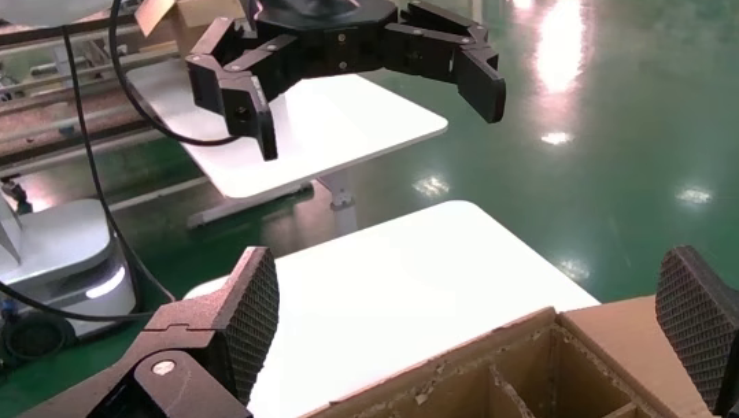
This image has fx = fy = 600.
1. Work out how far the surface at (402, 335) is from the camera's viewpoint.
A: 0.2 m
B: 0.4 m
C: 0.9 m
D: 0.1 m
C
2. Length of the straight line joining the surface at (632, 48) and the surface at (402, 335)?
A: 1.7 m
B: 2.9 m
B
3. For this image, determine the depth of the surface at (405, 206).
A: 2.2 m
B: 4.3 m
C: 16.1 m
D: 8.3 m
A
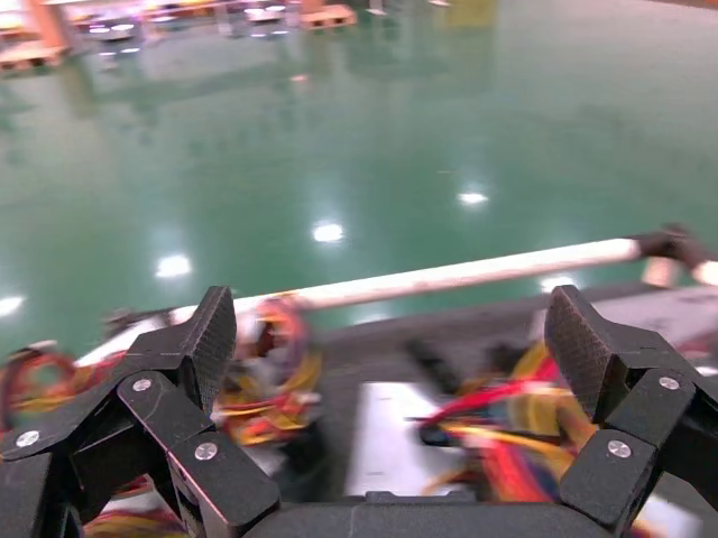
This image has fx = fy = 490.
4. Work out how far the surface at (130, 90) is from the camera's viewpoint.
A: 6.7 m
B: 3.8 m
B
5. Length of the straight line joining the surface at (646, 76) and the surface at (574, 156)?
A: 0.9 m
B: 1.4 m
B
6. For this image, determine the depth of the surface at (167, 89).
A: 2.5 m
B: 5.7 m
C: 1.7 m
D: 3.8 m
D
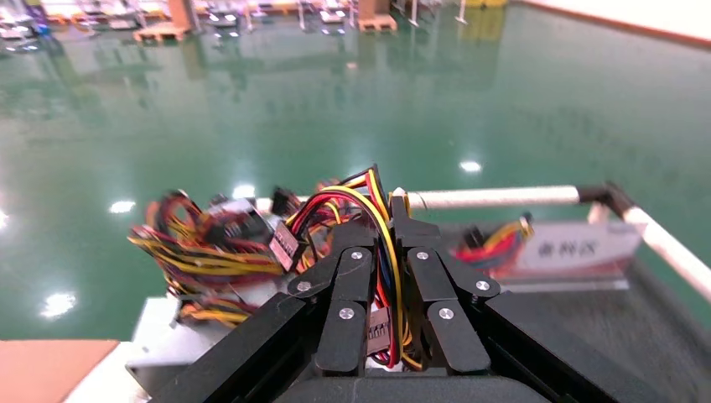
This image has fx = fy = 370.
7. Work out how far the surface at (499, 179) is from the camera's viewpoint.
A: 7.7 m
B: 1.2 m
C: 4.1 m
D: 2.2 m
D
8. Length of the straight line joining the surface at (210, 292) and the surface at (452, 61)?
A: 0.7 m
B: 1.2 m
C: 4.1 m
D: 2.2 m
C
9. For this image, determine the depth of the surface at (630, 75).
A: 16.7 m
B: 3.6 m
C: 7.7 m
B
